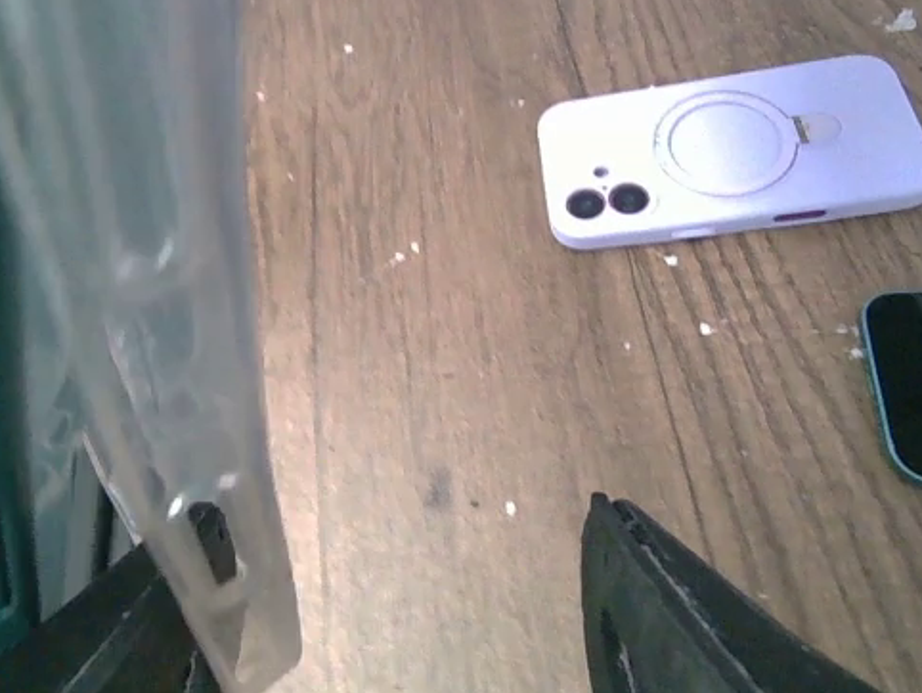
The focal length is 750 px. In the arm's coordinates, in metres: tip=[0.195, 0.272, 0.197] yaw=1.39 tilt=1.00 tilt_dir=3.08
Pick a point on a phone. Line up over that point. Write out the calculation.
Phone: at (806, 142)
Going straight down, the gripper lands at: (512, 664)
Error right in the image ≈ 0.134 m
Error up in the image ≈ 0.188 m
Image right, in the arm's axes = (cos(yaw), sin(yaw)) = (cos(1.39), sin(1.39)) = (0.180, 0.984)
Image up, in the arm's axes = (-sin(yaw), cos(yaw)) = (-0.984, 0.180)
Move = error right * image right + error up * image up = 0.134 * (0.180, 0.984) + 0.188 * (-0.984, 0.180) = (-0.161, 0.166) m
New position = tip + move = (0.195, 0.272) + (-0.161, 0.166) = (0.034, 0.438) m
Distance to move = sqrt((-0.161)^2 + 0.166^2) = 0.231 m
Lined up before the move (within 0.02 m)? 0.231 >= 0.02, so no
